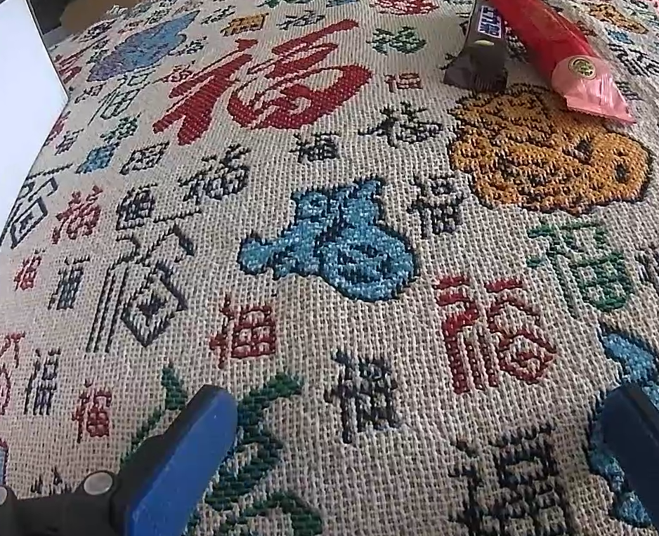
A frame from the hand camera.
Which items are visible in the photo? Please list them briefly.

Patterned woven cloth, dark brown packet, red and pink packet, blue-and-black gripper fingers, white object at the left edge.

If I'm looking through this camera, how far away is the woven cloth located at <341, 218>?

6.0in.

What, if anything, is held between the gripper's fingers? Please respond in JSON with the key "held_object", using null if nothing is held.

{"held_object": null}

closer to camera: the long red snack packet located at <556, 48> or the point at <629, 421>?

The point at <629, 421>.

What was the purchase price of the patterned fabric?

Cannot be determined from the photo.

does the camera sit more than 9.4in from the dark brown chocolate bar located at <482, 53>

No.

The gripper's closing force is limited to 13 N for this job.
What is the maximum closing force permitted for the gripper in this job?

The maximum permitted closing force is 13 N.

